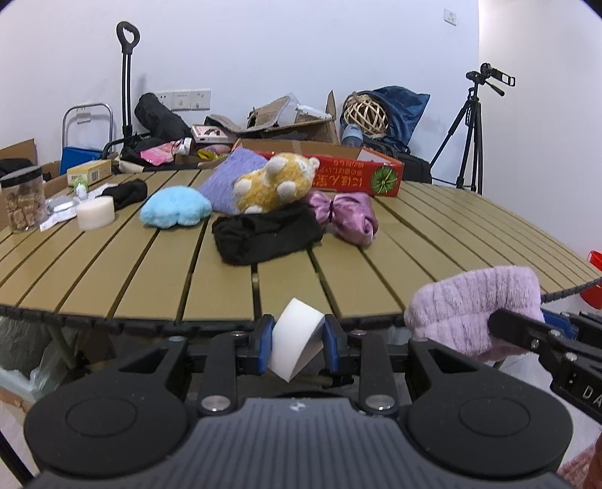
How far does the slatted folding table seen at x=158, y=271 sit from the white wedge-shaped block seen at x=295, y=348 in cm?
Close to 17.3 cm.

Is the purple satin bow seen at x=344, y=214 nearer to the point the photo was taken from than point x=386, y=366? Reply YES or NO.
NO

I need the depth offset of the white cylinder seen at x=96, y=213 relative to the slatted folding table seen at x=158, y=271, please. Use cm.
Roughly 6.5 cm farther from the camera.

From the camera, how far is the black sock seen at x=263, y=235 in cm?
Maybe 30.1 cm.

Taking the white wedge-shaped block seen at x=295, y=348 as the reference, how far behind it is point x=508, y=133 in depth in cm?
Looks like 118.2 cm.

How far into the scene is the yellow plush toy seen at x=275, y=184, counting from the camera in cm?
30.4 cm.

